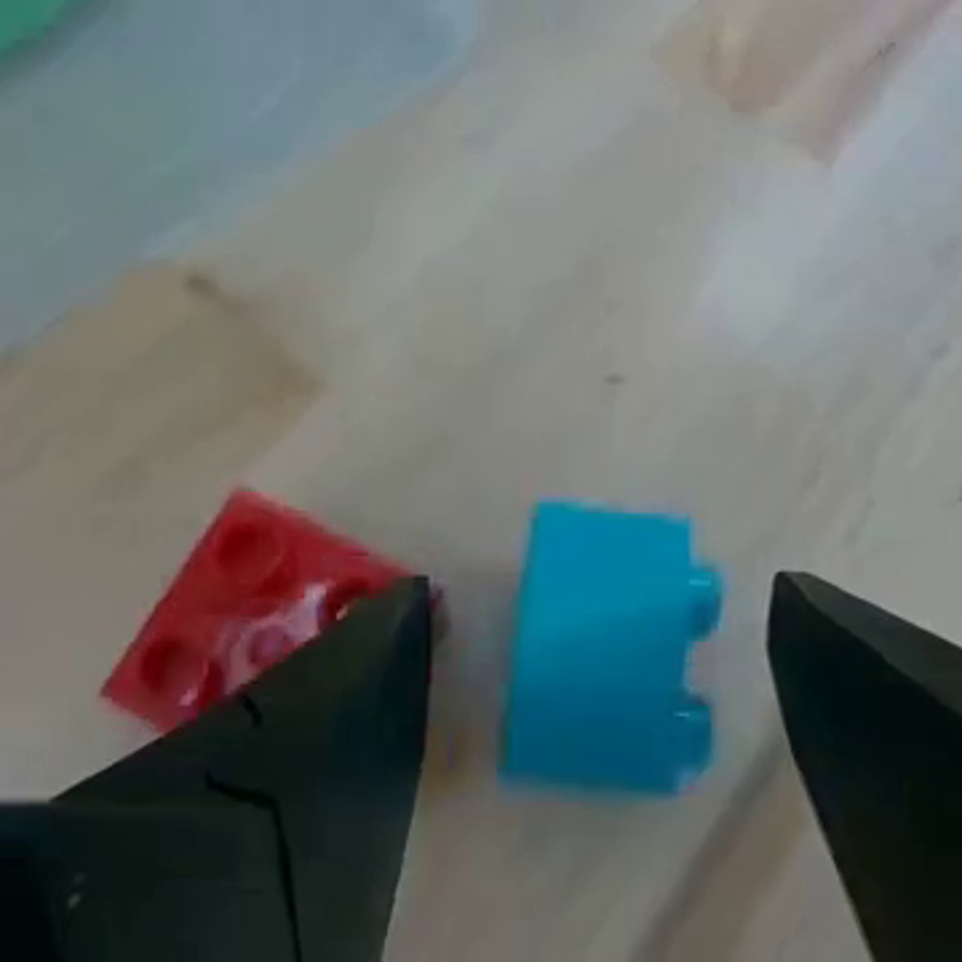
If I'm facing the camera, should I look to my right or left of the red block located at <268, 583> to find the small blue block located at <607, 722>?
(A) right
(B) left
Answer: B
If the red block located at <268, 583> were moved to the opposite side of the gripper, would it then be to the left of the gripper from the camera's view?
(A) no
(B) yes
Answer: A
